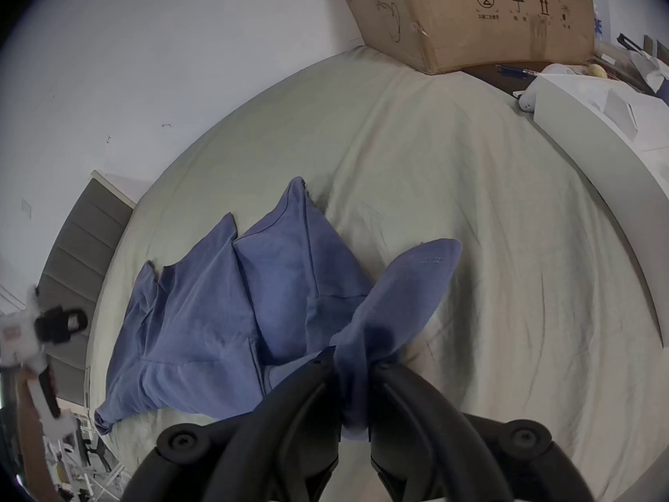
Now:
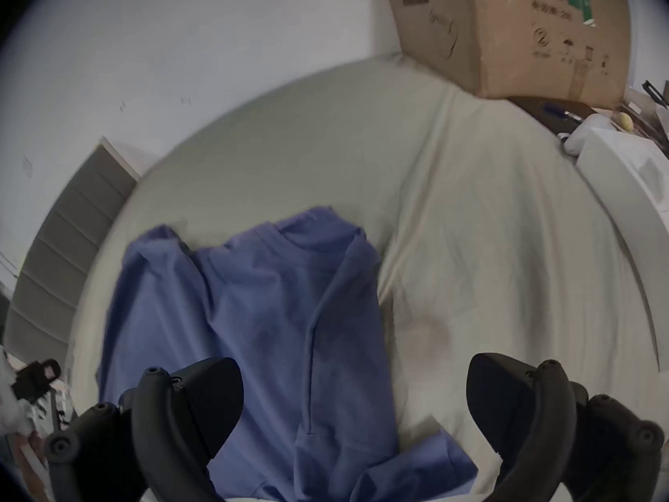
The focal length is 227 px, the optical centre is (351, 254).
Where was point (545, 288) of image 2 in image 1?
[483, 257]
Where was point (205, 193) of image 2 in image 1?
[185, 212]
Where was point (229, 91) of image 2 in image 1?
[206, 110]
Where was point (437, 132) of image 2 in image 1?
[377, 117]
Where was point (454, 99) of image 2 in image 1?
[402, 80]
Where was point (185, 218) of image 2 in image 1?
[170, 237]
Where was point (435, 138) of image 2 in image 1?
[374, 123]
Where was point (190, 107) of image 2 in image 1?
[172, 131]
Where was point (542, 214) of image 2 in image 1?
[482, 176]
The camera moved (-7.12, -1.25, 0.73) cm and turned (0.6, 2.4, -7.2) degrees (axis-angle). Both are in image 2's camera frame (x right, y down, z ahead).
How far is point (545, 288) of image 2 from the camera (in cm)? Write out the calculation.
Match in image 1: (483, 257)
Lens distortion: too large to triangulate
Depth ~ 13.6 cm
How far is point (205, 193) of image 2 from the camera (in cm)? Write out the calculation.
Match in image 1: (185, 212)
Lens distortion: too large to triangulate
Depth ~ 36.3 cm
